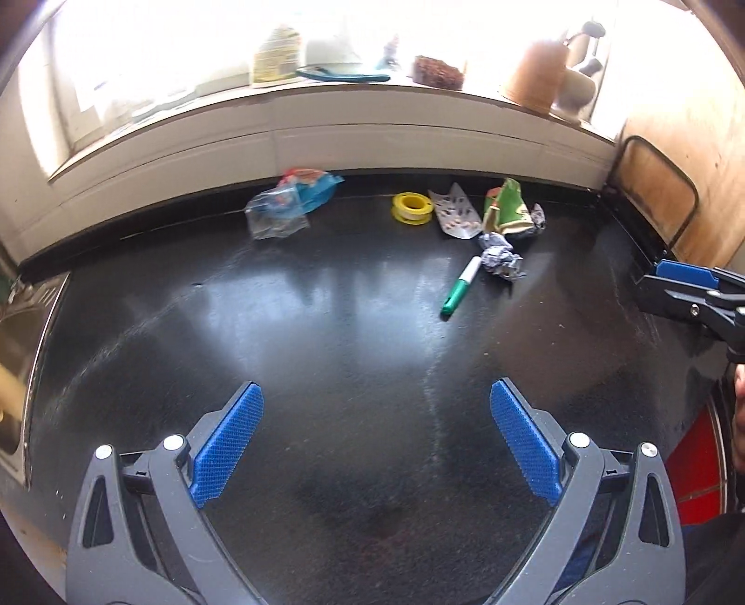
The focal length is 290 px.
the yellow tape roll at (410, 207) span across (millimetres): 57
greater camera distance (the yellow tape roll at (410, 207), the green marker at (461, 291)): yellow tape roll
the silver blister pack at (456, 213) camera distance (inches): 16.0
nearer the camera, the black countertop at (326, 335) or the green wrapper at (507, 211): black countertop
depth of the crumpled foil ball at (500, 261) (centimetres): 31.5
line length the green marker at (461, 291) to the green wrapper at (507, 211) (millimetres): 160
